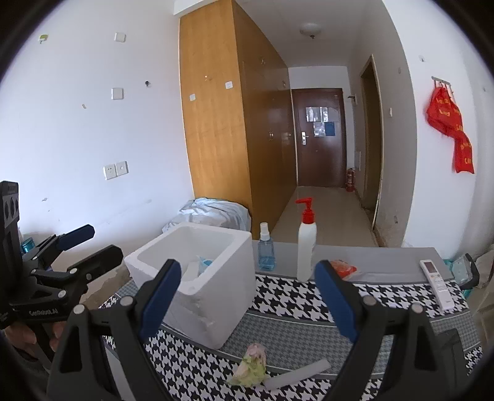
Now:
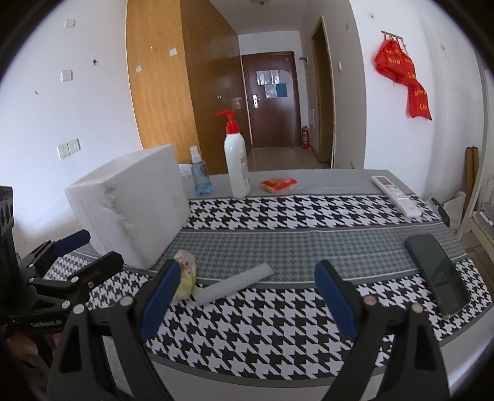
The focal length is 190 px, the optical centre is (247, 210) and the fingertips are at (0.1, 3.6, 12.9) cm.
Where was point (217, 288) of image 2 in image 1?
[283, 378]
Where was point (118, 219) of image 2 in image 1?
[200, 320]
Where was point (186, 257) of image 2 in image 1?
[259, 350]
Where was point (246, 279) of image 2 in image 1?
[309, 372]
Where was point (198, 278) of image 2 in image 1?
[266, 366]
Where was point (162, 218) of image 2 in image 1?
[234, 307]
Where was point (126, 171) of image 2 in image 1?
[212, 279]
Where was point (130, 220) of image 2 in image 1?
[210, 319]
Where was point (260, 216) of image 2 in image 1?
[322, 306]
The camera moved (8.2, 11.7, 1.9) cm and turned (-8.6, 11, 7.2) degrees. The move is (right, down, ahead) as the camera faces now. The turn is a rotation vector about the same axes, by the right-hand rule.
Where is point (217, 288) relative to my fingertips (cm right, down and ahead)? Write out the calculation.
In image 1: (283, 378)
Lens distortion: too large to triangulate
Depth by eye: about 22.3 cm
Right of the camera: about -3.8 cm
Down from the camera: about 9.9 cm
Offset = (right, down, depth) - fingertips = (-3.8, 9.9, 22.3) - (0.1, 3.6, 12.9) = (-3.9, 6.3, 9.4) cm
Would closing now pinch that exact spot? no
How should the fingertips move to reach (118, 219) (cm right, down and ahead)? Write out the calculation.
In image 1: (200, 320)
Lens distortion: too large to triangulate
Depth by eye: about 21.4 cm
Right of the camera: about -17.6 cm
Down from the camera: about 1.3 cm
Offset = (right, down, depth) - fingertips = (-17.6, 1.3, 21.4) - (0.1, 3.6, 12.9) = (-17.7, -2.3, 8.5) cm
Would closing now pinch that exact spot? no
